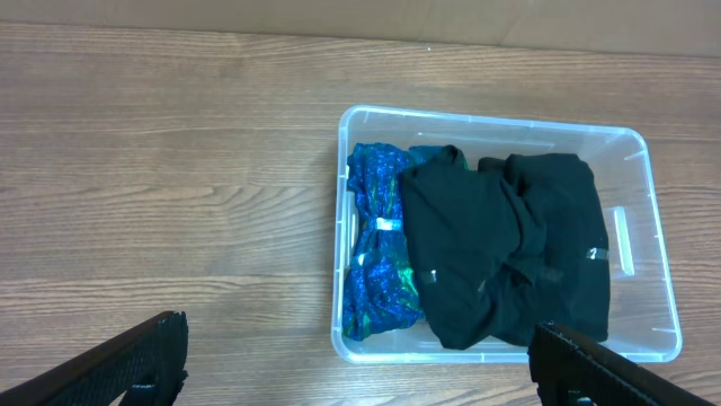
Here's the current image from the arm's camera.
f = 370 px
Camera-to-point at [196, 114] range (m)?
0.535 m
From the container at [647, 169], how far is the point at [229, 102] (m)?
0.577 m
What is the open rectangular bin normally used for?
It is normally used for storing or holding items.
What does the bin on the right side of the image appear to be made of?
It appears to be made of translucent plastic.
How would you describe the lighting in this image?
Even and moderately bright
